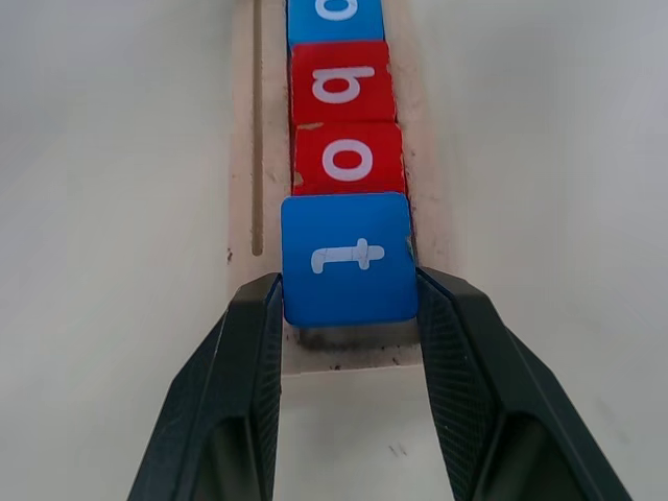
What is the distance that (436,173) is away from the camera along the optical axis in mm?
121

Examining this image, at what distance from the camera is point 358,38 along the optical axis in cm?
12.2

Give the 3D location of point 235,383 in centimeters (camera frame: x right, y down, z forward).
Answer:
(-1.4, 2.0, 6.2)

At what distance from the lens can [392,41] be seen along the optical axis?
0.131m

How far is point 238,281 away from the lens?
11.3 centimetres

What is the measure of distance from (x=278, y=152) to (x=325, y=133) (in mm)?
17

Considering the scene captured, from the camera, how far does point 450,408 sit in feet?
0.262

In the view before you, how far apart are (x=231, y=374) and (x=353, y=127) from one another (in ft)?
0.255

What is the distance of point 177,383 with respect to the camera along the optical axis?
0.209 feet

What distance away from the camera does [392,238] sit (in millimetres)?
94

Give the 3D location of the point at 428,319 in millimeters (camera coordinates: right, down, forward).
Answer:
(22, 15, 89)

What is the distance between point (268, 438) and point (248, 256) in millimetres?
55

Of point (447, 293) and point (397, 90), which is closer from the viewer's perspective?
point (447, 293)

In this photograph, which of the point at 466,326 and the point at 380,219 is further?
the point at 380,219

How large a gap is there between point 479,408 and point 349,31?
0.110 m

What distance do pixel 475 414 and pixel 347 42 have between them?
0.106 metres

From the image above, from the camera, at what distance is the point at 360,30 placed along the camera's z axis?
0.123 metres

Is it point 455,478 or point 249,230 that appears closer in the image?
point 455,478

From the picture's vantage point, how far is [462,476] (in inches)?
2.82

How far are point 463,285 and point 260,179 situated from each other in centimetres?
6.6

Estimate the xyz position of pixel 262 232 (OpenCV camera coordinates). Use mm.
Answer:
(-19, -5, 116)
